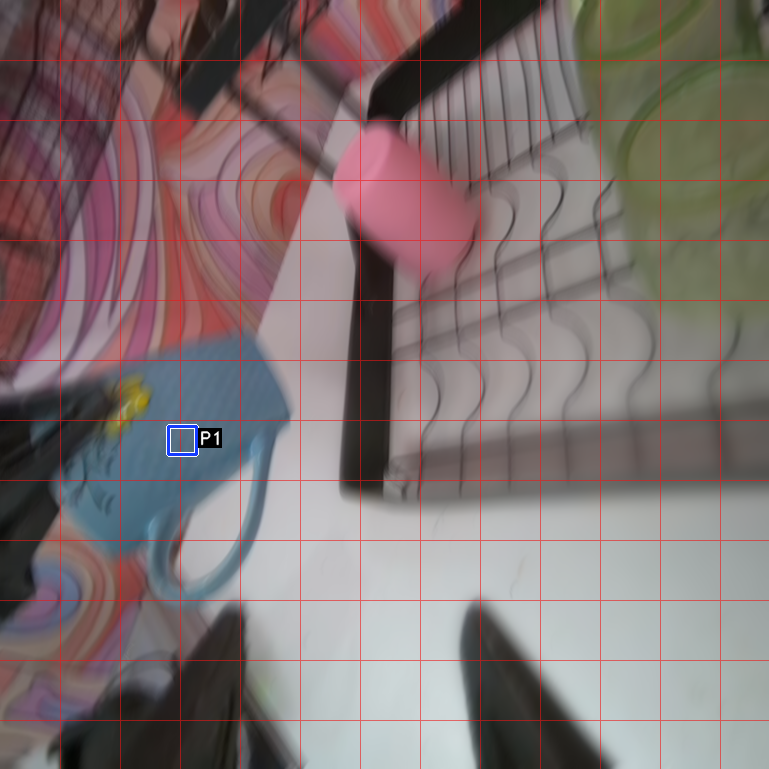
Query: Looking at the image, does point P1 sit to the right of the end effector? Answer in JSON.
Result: {"value": false}
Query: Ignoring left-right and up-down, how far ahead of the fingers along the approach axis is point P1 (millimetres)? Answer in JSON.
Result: {"value_mm": 103}
